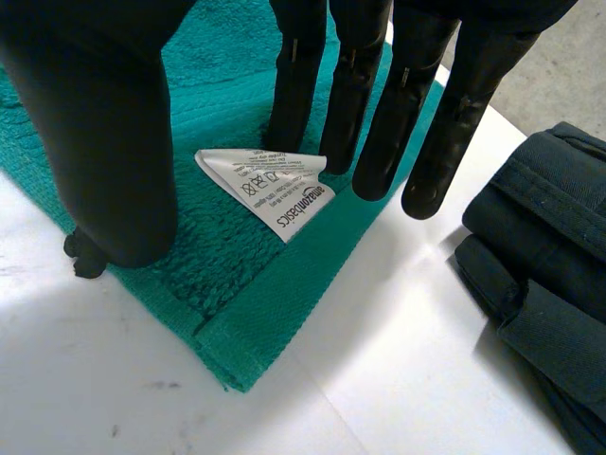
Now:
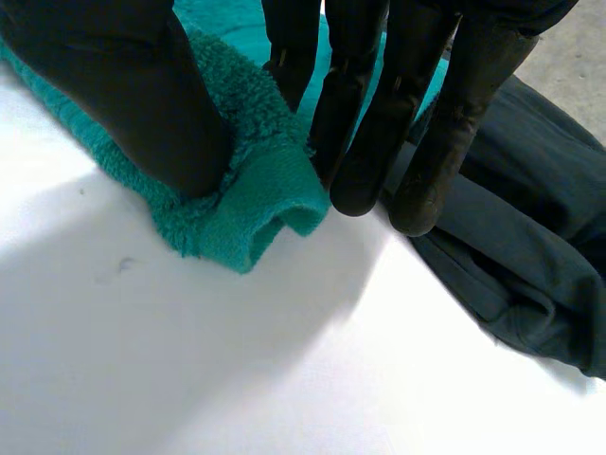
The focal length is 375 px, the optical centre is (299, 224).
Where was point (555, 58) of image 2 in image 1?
out of view
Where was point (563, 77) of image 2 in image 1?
out of view
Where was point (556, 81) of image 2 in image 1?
out of view
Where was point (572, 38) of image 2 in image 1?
out of view
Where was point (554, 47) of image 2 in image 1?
out of view
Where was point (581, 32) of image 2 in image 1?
out of view
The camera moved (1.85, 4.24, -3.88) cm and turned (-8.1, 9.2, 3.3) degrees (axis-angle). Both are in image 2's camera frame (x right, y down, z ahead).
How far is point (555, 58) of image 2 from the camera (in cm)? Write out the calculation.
Same point in image 1: out of view, so can't triangulate
Depth: about 50.5 cm
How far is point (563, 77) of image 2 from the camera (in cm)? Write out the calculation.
Same point in image 1: out of view, so can't triangulate
Depth: about 50.9 cm
